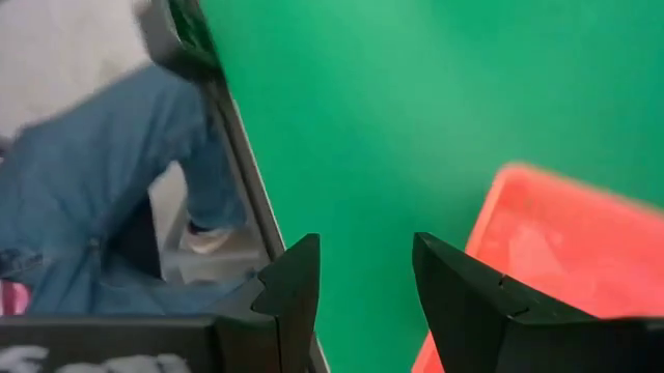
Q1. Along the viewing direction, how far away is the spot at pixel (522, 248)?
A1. Approx. 19.0cm.

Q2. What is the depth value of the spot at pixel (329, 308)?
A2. Approx. 22.6cm.

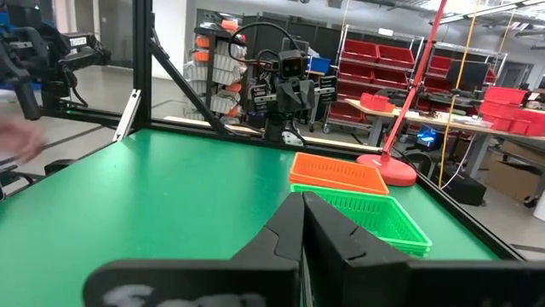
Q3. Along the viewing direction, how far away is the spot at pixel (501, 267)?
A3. Approx. 3.5cm.

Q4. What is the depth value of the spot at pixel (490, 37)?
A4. Approx. 383.4cm.

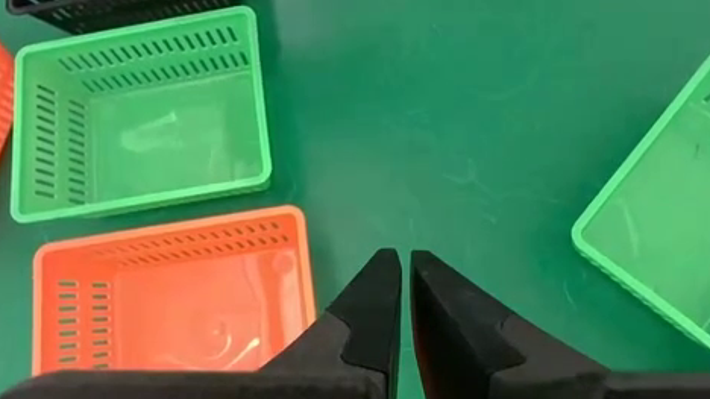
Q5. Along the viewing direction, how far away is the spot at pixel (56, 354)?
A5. Approx. 26.1cm.

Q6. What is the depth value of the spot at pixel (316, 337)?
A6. Approx. 6.8cm.

